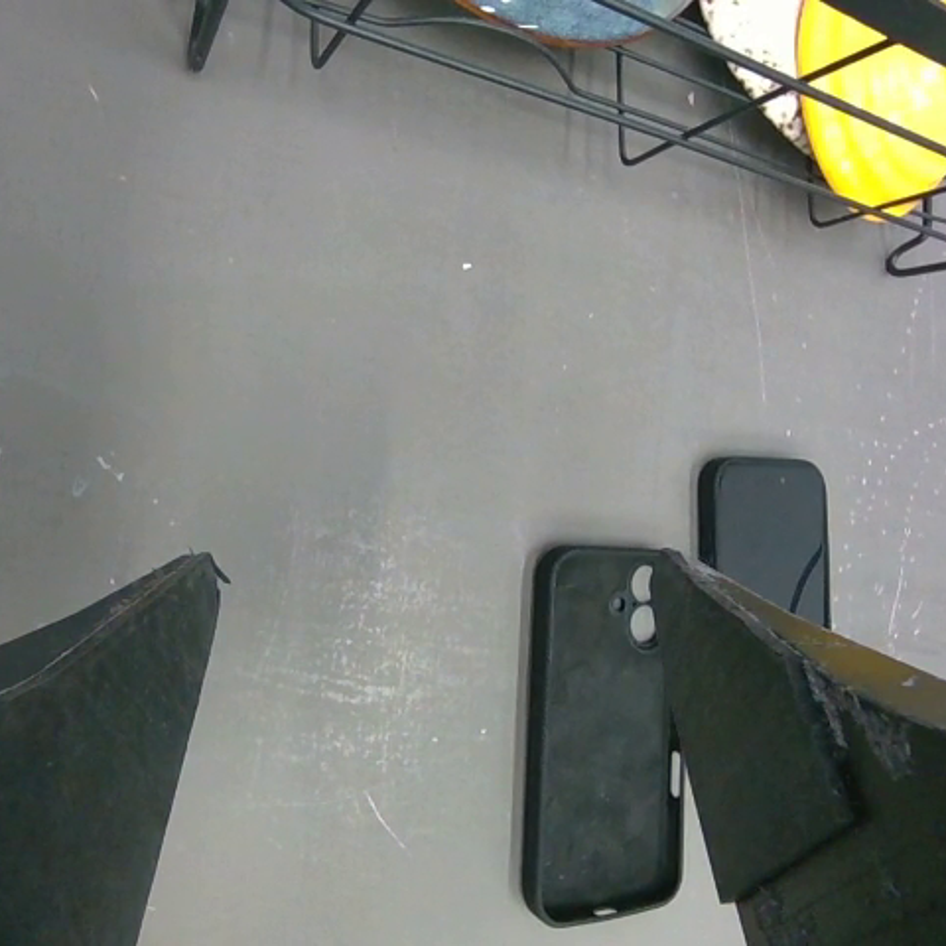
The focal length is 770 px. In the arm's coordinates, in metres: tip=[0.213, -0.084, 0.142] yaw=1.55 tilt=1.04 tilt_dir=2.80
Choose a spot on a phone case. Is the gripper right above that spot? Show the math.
Phone case: at (602, 858)
Going straight down, the gripper lands at: (259, 560)
Gap right in the picture ≈ 0.147 m
Gap up in the picture ≈ -0.126 m
Picture right, in the arm's axes = (cos(yaw), sin(yaw)) = (cos(1.55), sin(1.55)) = (0.021, 1.000)
Picture up, in the arm's axes = (-sin(yaw), cos(yaw)) = (-1.000, 0.021)
Move = gap right * picture right + gap up * picture up = 0.147 * (0.021, 1.000) + (-0.126) * (-1.000, 0.021) = (0.129, 0.144) m
Goal = tip + move = (0.213, -0.084) + (0.129, 0.144) = (0.342, 0.060) m
Length of the move = sqrt(0.129^2 + 0.144^2) = 0.193 m
Lined up (within 0.02 m)? 0.193 >= 0.02, so no
